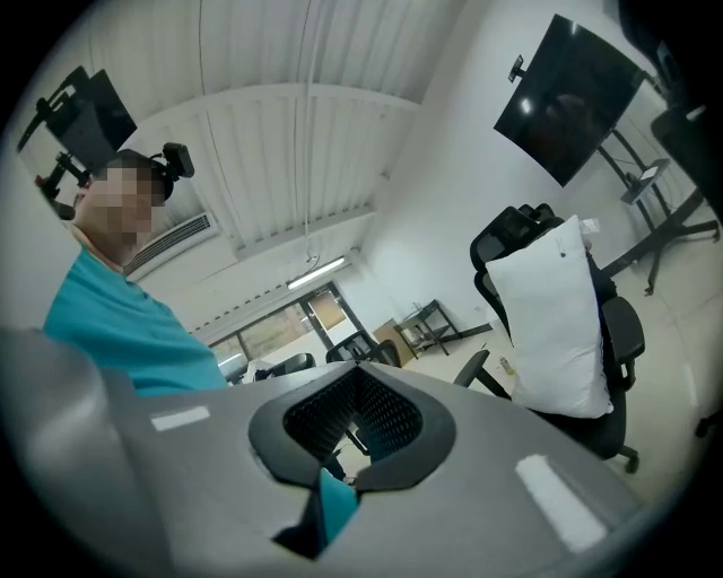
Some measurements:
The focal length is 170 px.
Question: Find the depth of point (384,245). (in metres) Digits only.
Answer: 3.20

Question: How far back from point (460,215) is point (301,259) along the optical axis? (in metres) Digits only.
Answer: 1.33

Question: How much distance separates the camera from point (260,222)? (in metres) Digits only.
Answer: 1.87

Question: Tell me how far into the scene point (414,219) sits, measured from the camera. (in metres) Digits only.
Answer: 2.37

Question: Tell me how far into the scene point (487,333) sits, measured from the camera. (in metres) Digits only.
Answer: 2.10

Question: What's the z-distance of point (224,289) from the camera? (in metres) Digits only.
Answer: 2.37

Question: How much distance lies between point (301,259) and point (260,222), point to point? (in metres) Digits only.
Answer: 1.27

Question: Distance of point (224,289) relative to point (460,215)? (in metres) Digits only.
Answer: 3.61

